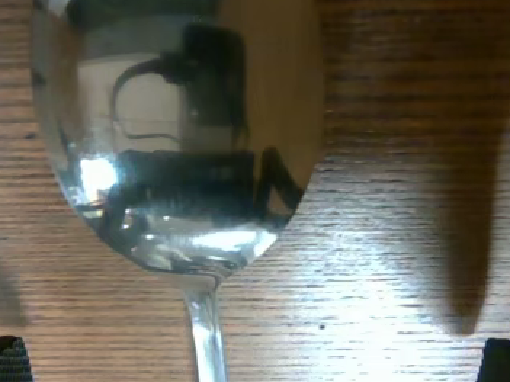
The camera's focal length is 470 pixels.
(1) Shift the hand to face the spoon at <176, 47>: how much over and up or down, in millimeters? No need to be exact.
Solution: 9 millimetres to the left, 62 millimetres up.
